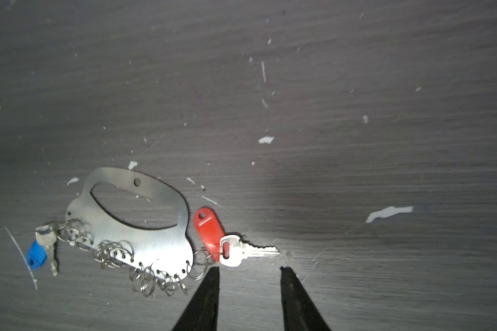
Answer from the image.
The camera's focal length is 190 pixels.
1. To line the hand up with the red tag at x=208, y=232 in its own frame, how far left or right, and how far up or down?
Left: 37 mm / down: 39 mm
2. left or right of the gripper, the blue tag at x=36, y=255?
Left
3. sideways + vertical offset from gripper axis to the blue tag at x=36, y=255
Left: 238 mm / down: 89 mm
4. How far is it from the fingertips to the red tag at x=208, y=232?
88 mm
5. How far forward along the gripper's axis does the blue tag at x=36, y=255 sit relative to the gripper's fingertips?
88 mm
